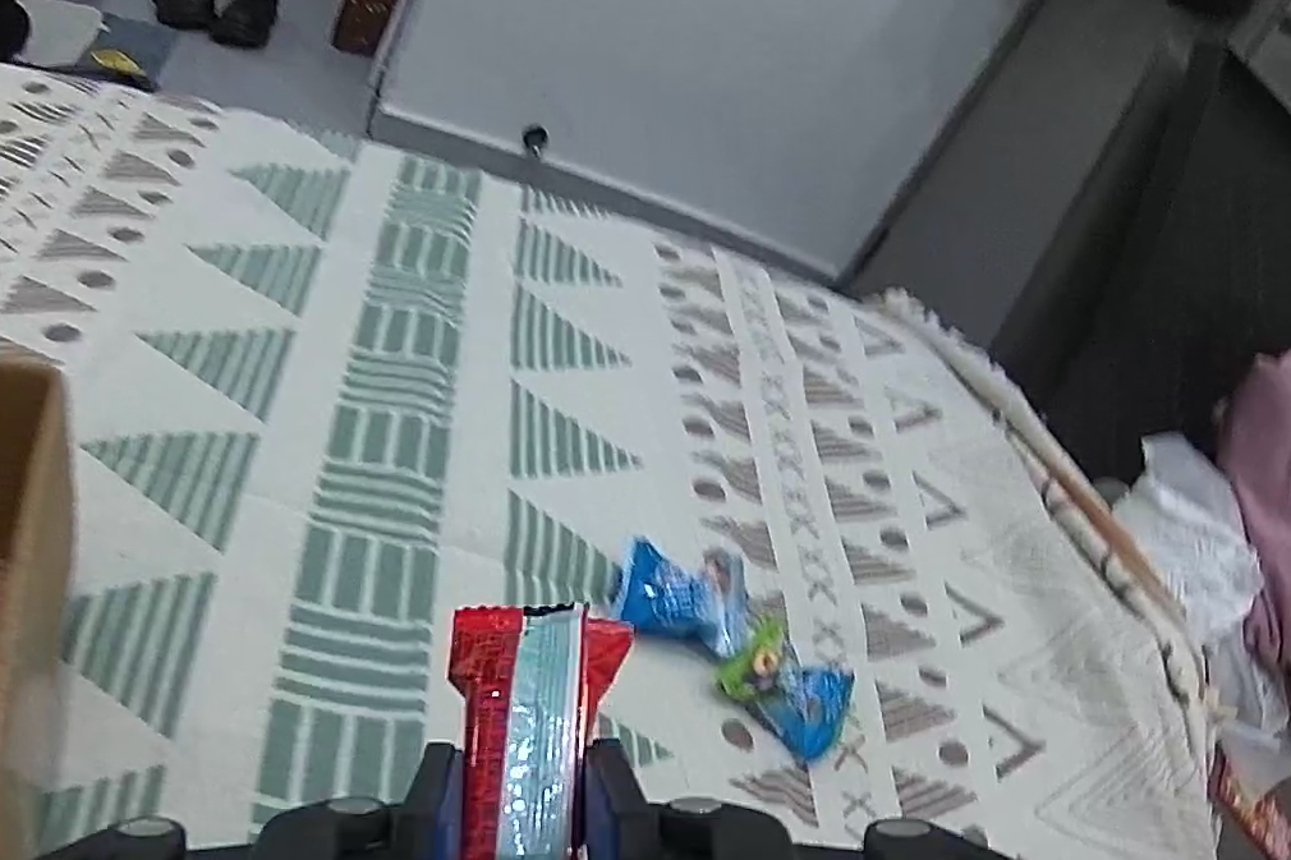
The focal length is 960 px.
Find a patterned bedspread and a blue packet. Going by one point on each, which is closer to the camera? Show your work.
Patterned bedspread: at (370, 390), depth ≈ 43.6 cm
Blue packet: at (661, 598), depth ≈ 38.6 cm
Comparison: 38.6 < 43.6
Answer: blue packet
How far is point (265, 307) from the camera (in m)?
0.45
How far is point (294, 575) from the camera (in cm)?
35.1
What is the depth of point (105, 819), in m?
0.26
